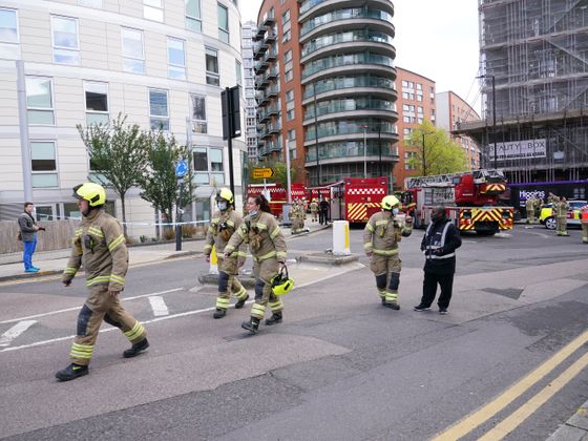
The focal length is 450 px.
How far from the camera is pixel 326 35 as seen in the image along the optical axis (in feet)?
199

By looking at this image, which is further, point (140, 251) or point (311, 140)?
point (311, 140)

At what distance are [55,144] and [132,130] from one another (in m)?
4.39

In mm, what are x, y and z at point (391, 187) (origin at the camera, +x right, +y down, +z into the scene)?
(13380, -4571, 63159)

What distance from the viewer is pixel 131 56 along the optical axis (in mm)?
23700

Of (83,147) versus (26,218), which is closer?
(26,218)

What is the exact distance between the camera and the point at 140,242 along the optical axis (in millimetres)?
20113

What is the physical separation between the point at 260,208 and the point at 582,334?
15.0 feet

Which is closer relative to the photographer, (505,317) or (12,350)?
(12,350)

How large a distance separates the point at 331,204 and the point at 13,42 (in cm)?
1984

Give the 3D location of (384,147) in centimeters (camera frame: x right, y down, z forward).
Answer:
(1215, -979, 6134)

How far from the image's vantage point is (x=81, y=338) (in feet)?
15.1

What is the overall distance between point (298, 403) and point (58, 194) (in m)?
21.0

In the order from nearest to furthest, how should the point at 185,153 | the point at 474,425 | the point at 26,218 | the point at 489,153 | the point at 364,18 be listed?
the point at 474,425
the point at 26,218
the point at 185,153
the point at 489,153
the point at 364,18

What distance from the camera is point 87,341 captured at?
4609mm

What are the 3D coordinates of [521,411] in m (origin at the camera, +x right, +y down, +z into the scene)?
(1.89, 1.59, 3.85)

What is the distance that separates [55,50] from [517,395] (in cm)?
2377

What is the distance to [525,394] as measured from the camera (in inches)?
164

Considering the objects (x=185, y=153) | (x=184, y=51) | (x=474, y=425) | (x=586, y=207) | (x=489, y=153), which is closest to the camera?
(x=474, y=425)

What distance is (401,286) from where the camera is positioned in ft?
30.6

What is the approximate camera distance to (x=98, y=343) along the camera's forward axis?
5626 mm

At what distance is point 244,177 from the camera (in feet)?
100

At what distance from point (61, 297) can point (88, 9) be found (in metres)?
18.7
